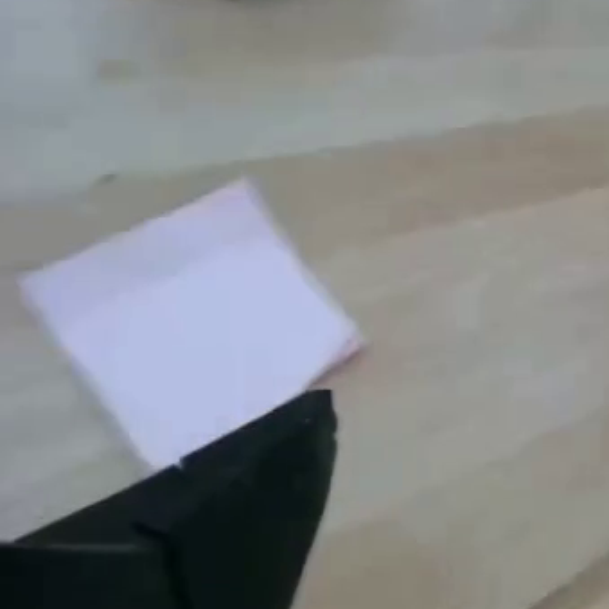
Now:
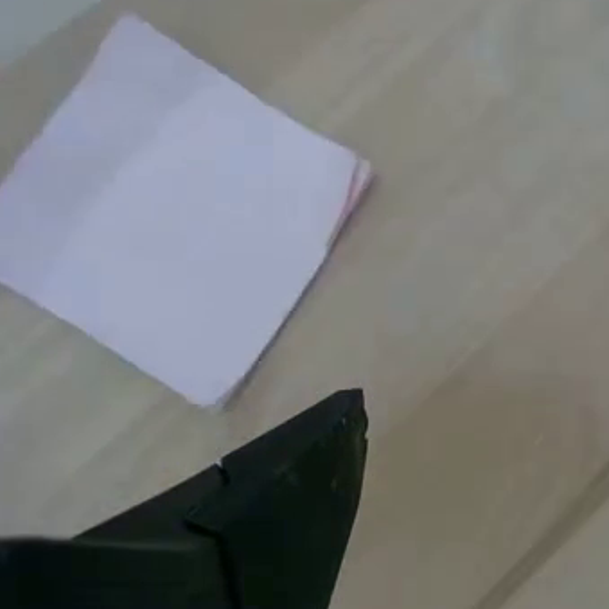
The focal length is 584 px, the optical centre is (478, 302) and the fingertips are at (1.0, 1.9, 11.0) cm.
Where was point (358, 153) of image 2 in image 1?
[358, 325]
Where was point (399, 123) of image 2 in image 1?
[396, 317]
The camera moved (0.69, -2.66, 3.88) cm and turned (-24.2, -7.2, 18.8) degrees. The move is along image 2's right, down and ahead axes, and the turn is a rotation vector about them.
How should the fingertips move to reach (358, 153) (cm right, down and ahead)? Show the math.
Match in image 1: (358, 325)
Lens distortion: small
Without the rotation = (358, 325) rotated by (24.2, 7.2, -18.8) degrees = (400, 102)
Parallax in y = 102 - 153 = -51 px
Pixels from centre = 102 - 302 = -200 px
Depth = (focal length * move down - pixels from centre * move ahead) / parallax = (584 * (-2.66) - (-200) * 3.88) / (-51) = (-1553.44 - (-776)) / (-51) = -777.44 / (-51) = 15.2 cm
Right of the camera = (x - centre x) * depth / focal length = (358 - 478) * 15.2 / 584 = -3.1 cm
Down from the camera = (y - centre y) * depth / focal length = (153 - 302) * 15.2 / 584 = -3.9 cm
From the fingertips = (right, down, depth) - fingertips = (-3.1, -3.9, 15.2) - (1.0, 1.9, 11.0) = (-4.1, -5.8, 4.2) cm
Between the fingers? no
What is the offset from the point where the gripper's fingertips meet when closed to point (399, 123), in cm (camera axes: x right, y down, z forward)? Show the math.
Match in image 1: (396, 317)
Lens distortion: small
Without the rotation = (396, 317) rotated by (24.2, 7.2, -18.8) degrees = (434, 79)
Parallax in y = 79 - 123 = -44 px
Pixels from centre = 79 - 302 = -223 px
Depth = (focal length * move down - pixels from centre * move ahead) / parallax = (584 * (-2.66) - (-223) * 3.88) / (-44) = (-1553.44 - (-865.24)) / (-44) = -688.2 / (-44) = 15.6 cm
Right of the camera = (x - centre x) * depth / focal length = (399 - 478) * 15.6 / 584 = -2.1 cm
Down from the camera = (y - centre y) * depth / focal length = (123 - 302) * 15.6 / 584 = -4.8 cm
From the fingertips = (right, down, depth) - fingertips = (-2.1, -4.8, 15.6) - (1.0, 1.9, 11.0) = (-3.1, -6.7, 4.6) cm
Between the fingers? no
